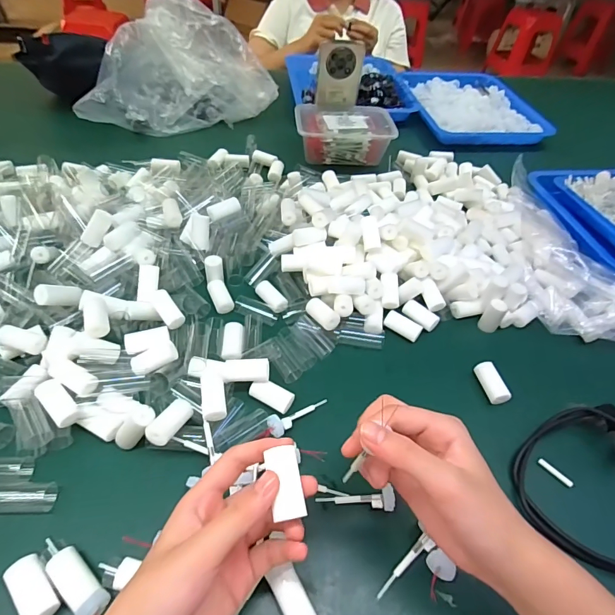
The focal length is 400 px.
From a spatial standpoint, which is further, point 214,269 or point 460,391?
point 214,269

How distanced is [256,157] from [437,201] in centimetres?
31.4

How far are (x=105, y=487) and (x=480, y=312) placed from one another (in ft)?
1.402

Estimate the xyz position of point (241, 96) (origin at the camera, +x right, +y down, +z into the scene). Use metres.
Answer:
(-0.130, -0.416, 0.796)

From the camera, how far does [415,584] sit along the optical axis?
302 mm

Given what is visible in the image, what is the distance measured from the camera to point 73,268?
46.5 cm

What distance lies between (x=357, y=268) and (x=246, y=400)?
203mm

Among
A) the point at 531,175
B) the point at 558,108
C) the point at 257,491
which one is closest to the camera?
the point at 257,491

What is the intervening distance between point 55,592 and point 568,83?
1786 millimetres

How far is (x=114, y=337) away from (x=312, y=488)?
0.256 meters

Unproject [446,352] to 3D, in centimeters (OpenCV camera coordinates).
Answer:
(15.8, 5.1, 45.9)

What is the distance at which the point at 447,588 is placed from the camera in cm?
30.2

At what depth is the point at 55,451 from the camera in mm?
345

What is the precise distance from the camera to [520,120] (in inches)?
32.77

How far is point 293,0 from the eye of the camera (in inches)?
45.37

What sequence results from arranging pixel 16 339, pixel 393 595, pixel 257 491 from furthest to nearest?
pixel 16 339 > pixel 393 595 > pixel 257 491

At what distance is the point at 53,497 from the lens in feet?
1.037

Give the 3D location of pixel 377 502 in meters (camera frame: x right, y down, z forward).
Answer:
(0.058, 0.160, 0.330)

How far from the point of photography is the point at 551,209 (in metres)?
0.615

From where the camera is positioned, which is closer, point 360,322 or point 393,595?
point 393,595

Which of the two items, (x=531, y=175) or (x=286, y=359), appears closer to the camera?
(x=286, y=359)

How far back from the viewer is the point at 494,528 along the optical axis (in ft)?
0.745

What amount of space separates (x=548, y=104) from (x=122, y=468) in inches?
67.92
